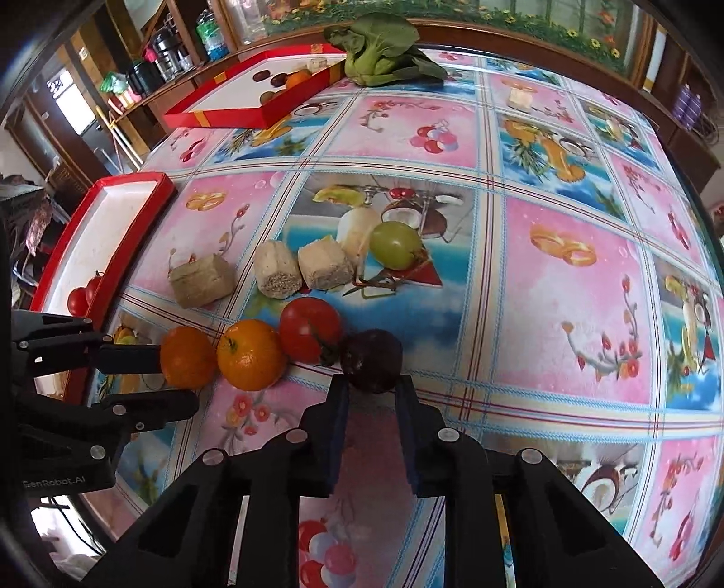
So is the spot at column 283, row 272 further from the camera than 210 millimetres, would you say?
no
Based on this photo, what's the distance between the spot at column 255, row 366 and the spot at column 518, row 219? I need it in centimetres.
18 centimetres
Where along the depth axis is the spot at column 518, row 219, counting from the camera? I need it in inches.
6 inches
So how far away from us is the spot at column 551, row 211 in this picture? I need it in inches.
6 inches
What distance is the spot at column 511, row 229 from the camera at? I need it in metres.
0.16 metres
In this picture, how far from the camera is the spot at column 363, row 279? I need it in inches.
6 inches
